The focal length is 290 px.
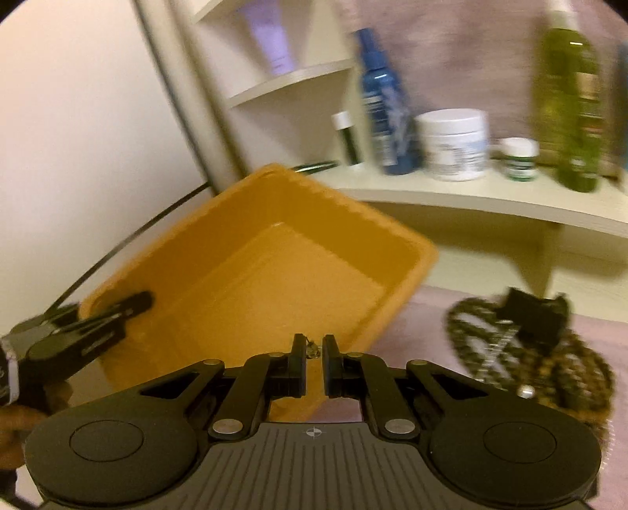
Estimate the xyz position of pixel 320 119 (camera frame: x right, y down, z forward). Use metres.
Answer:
(0.012, -0.206, 0.364)

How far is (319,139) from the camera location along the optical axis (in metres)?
0.386

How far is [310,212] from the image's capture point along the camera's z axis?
320 mm

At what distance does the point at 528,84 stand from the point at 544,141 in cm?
5.7

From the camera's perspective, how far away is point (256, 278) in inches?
12.66

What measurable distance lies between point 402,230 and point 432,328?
9.2 cm

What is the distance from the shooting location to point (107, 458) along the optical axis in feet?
0.122

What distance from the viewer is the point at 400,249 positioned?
0.261m

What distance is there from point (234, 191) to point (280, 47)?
0.178 metres

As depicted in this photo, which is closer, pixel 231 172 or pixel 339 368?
pixel 339 368

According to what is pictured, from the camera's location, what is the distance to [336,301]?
0.952 feet

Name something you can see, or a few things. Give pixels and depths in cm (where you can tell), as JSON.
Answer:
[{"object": "black watch strap", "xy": [534, 314], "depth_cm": 16.8}, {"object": "small green-label pot", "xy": [518, 159], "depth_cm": 19.2}, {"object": "cream shelf", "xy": [491, 196], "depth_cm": 20.0}, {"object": "small metal earring", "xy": [313, 349]}, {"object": "tray", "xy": [275, 267], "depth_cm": 32.7}, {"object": "green bottle", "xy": [569, 98]}]

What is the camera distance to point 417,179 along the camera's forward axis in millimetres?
262

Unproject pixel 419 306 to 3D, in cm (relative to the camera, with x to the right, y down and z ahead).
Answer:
(10.3, 3.5, 26.5)

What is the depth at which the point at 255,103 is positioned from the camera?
1.088 feet

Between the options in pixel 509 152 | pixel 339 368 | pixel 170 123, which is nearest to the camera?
pixel 339 368

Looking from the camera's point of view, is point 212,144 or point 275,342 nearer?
point 275,342

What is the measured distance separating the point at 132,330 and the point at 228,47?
0.358m
